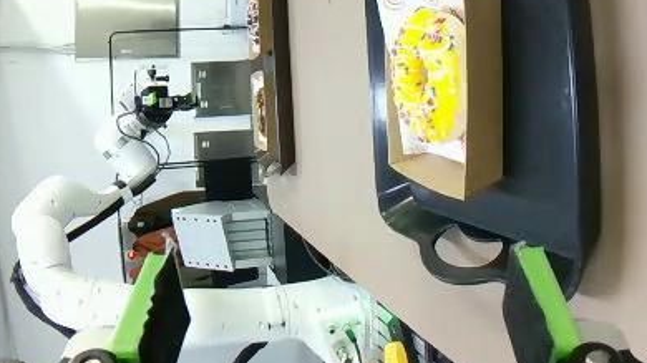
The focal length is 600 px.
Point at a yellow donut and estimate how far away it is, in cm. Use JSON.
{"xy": [430, 45], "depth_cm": 40.4}
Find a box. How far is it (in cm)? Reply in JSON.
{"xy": [458, 181], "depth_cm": 37.9}
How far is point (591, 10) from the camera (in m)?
0.292
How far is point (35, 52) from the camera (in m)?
4.297
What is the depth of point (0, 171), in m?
4.172
